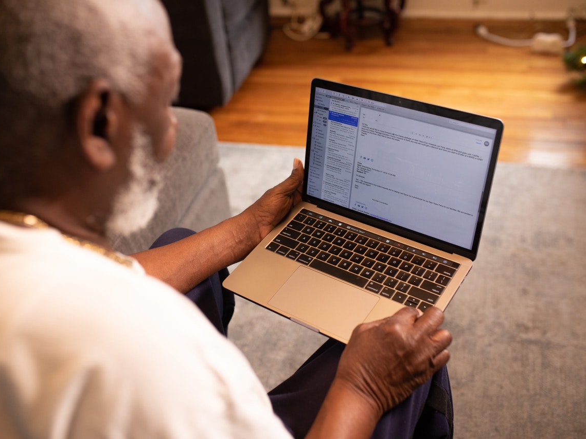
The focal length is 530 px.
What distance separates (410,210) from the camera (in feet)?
3.40

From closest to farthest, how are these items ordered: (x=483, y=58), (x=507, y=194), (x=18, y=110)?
(x=18, y=110) < (x=507, y=194) < (x=483, y=58)

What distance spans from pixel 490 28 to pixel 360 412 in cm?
310

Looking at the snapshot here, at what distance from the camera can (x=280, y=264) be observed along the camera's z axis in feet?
3.46

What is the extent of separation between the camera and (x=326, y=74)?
2.99 m

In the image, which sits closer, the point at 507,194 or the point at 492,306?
the point at 492,306

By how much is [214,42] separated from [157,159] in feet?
6.46

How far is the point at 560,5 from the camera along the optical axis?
10.6 ft

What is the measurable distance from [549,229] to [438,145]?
112cm

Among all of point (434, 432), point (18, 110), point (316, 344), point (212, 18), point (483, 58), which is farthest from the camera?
point (483, 58)

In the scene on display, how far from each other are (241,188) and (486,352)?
1.14 meters

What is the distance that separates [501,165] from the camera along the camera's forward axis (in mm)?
2179

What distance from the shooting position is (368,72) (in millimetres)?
2976

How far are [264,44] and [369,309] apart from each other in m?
2.50

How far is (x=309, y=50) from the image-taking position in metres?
3.29

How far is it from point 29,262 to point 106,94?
0.18 meters

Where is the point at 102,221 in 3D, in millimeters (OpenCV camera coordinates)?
(-225, 3, 634)

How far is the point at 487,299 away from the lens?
162 centimetres

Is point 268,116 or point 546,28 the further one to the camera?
point 546,28

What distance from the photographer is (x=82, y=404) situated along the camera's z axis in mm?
495

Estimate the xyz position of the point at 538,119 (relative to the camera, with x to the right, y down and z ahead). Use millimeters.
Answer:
(1142, -467, 2467)

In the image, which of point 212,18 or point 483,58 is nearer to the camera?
point 212,18

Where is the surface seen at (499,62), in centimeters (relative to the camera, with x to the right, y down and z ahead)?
(114, -87, 294)
